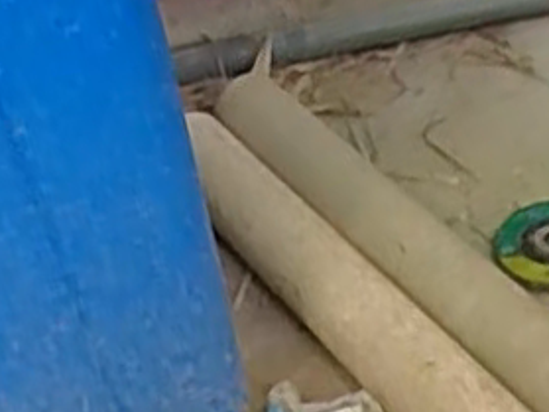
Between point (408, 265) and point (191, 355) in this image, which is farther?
point (408, 265)

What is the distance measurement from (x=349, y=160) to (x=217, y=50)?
29.1 centimetres

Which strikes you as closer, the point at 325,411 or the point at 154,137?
the point at 154,137

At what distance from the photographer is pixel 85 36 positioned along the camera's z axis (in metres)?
0.600

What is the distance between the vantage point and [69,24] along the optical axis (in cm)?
59.2

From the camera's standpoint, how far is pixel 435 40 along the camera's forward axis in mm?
1097

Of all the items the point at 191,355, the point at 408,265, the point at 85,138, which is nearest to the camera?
the point at 85,138

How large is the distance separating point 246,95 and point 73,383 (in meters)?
0.376

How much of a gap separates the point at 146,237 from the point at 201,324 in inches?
3.17

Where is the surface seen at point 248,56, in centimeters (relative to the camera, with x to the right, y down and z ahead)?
(-2.3, -13.6, 111.1)

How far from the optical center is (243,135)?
3.193 feet

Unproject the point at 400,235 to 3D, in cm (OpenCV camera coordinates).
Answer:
(8.7, 2.1, 83.6)

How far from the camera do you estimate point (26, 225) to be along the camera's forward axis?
2.052 ft

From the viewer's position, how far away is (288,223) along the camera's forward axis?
34.67 inches

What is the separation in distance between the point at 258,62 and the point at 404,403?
44.4 cm

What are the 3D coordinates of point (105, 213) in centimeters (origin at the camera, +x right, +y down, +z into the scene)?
(-8.7, 0.4, 64.7)

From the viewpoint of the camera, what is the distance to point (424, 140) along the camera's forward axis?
1014 millimetres

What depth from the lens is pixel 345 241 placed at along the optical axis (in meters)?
0.844

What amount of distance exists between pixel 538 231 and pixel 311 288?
0.185m

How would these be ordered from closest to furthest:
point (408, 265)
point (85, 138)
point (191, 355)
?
point (85, 138)
point (191, 355)
point (408, 265)

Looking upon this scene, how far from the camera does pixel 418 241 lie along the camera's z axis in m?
0.837

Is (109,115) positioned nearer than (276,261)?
Yes

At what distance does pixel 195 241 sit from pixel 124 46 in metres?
0.127
